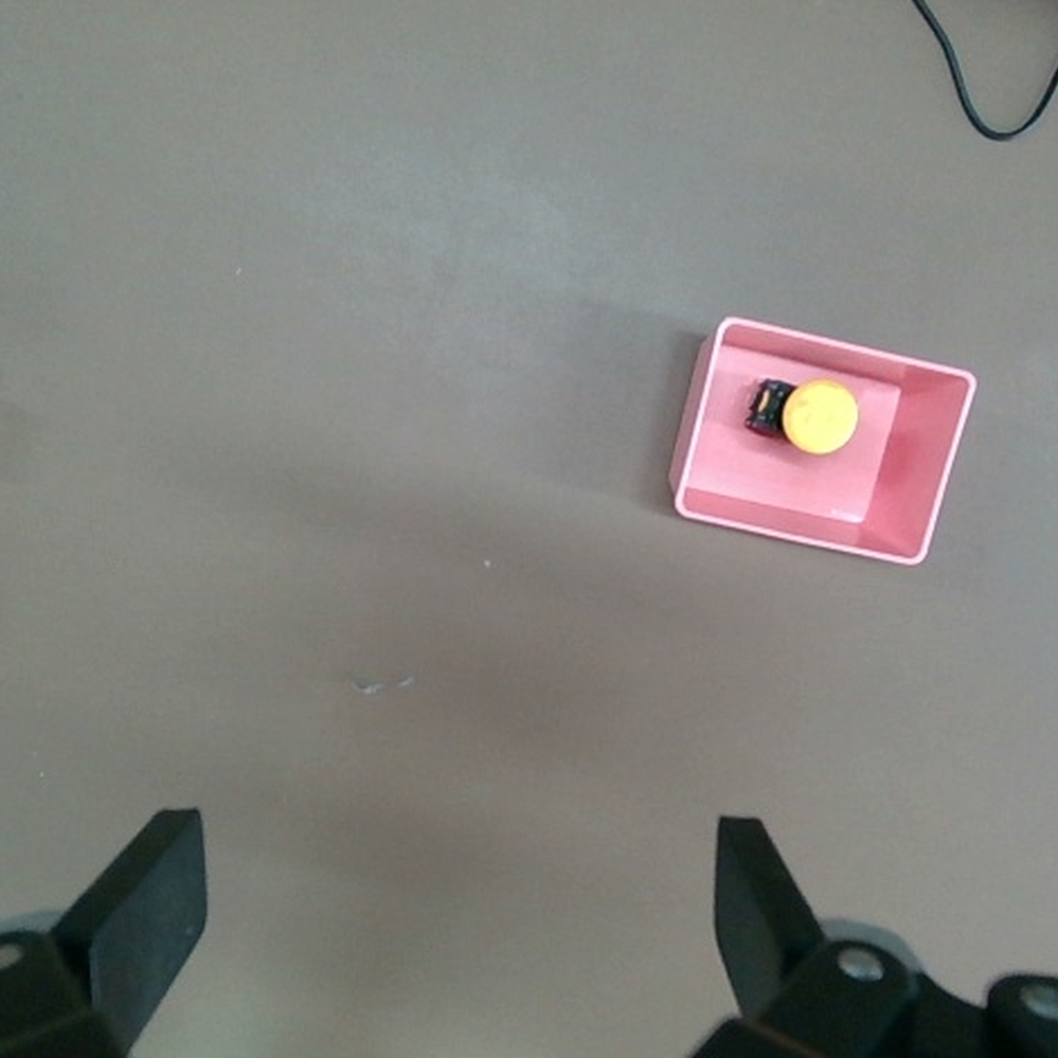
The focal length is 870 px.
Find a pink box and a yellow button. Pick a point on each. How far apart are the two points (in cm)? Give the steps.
Pink box: pixel (867, 496), depth ≈ 54.5 cm
Yellow button: pixel (822, 415), depth ≈ 45.4 cm
Gap across the image ≈ 7.1 cm
Depth gap = 54.5 - 45.4 = 9.1 cm
Total distance = √(gap across the image² + depth gap²) = √(7.1² + 9.1²) = 11.5 cm
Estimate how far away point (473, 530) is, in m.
0.546
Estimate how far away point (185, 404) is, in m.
0.528
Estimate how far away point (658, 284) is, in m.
0.521
